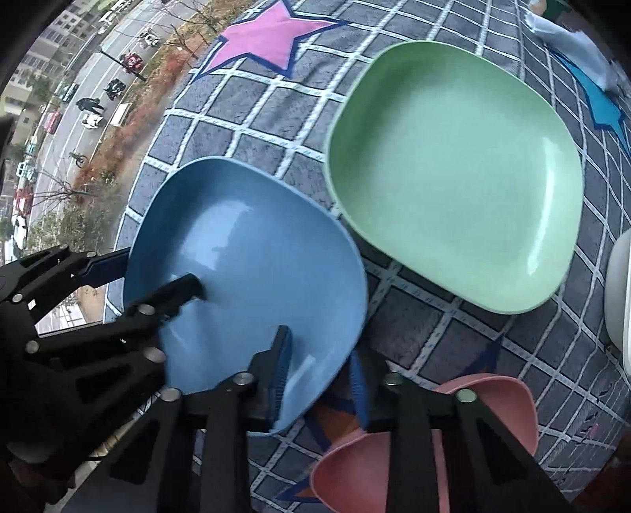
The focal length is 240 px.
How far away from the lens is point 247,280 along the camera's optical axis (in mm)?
127

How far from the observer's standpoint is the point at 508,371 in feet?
0.350

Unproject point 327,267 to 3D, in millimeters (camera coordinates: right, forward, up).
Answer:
(4, 112, 0)

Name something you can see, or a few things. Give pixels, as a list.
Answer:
- pink bowl (504, 413)
- blue star (603, 103)

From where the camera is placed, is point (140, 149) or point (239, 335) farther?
point (140, 149)

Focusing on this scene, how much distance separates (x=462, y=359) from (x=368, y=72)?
0.164 metres

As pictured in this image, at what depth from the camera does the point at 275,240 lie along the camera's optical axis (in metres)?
0.120

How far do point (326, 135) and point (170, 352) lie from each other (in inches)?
6.57

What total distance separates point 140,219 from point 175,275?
0.061 meters

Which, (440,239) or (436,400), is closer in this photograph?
(436,400)

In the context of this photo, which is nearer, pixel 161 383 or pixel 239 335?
pixel 161 383

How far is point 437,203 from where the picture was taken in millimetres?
112

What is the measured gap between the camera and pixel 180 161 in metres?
0.140

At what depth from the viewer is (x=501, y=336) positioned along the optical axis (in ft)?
0.352

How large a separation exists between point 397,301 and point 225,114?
0.530 feet

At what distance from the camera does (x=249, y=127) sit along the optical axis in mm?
131

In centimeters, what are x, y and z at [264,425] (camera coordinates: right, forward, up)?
(-1.6, 6.3, -4.9)

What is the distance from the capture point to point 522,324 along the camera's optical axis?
0.345 feet
